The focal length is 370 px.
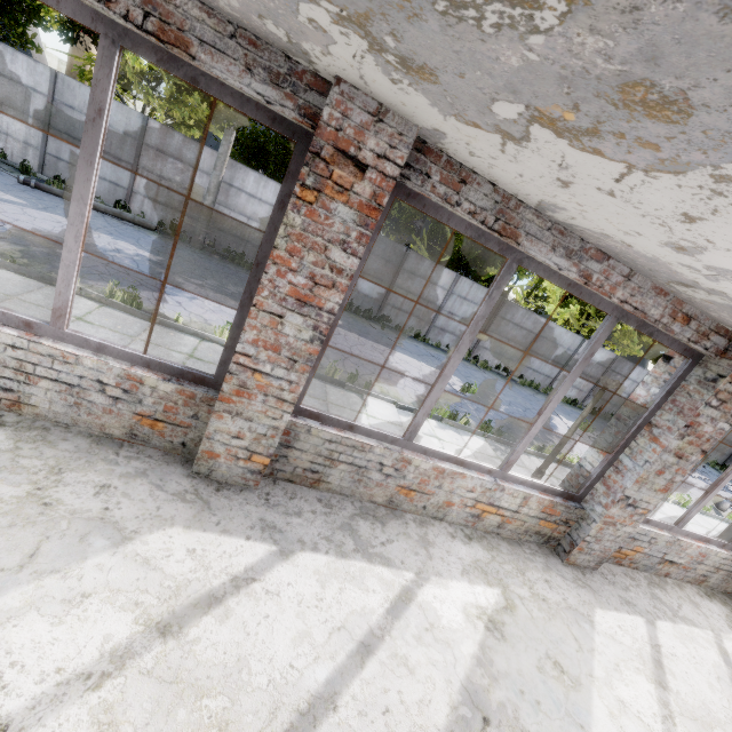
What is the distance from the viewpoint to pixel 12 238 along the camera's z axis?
27.7 ft

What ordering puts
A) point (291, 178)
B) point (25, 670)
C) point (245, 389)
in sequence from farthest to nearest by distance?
point (245, 389) → point (291, 178) → point (25, 670)

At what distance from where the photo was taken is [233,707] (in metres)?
1.98

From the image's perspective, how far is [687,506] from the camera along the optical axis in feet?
44.4

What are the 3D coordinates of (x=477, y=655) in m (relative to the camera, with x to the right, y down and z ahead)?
(0.89, 2.30, 2.91)

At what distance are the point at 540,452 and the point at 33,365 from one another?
11952 mm

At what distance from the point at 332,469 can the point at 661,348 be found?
119 ft

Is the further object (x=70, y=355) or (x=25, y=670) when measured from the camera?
(x=70, y=355)

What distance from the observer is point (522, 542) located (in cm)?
459

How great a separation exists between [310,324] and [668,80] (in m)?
2.26

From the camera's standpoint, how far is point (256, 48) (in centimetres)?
226

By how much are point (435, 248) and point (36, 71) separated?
17.3 meters

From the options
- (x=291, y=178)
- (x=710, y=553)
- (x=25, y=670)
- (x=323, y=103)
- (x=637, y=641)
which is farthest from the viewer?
(x=710, y=553)

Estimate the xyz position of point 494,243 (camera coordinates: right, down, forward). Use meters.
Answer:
(1.09, -1.04, 3.10)

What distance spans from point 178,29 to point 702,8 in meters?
2.60

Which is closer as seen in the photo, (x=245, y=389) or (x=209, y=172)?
(x=245, y=389)

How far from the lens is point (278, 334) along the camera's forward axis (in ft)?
9.25

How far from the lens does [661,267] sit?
277 cm

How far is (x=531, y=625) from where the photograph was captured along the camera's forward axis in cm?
345

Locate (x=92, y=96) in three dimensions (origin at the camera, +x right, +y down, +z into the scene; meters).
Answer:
(-1.74, -1.71, 2.32)

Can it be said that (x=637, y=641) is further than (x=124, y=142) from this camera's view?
No

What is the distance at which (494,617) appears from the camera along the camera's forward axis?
131 inches

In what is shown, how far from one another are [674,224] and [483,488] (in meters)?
3.07
